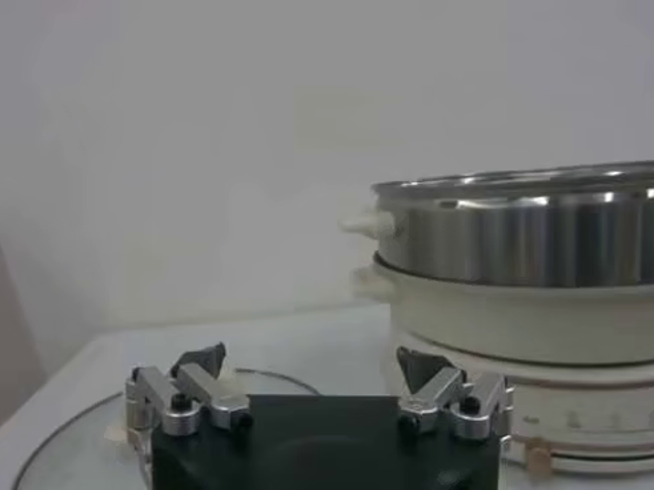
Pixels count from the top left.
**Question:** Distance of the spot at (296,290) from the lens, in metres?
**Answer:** Close to 0.774 metres.

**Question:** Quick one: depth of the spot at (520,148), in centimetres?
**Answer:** Depth: 77.1 centimetres.

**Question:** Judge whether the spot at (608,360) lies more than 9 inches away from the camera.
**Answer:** yes

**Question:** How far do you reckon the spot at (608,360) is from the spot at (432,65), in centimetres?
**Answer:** 56.8 centimetres or so.

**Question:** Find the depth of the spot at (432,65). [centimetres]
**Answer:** Looks like 73.5 centimetres.

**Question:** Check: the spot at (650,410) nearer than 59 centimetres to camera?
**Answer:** yes

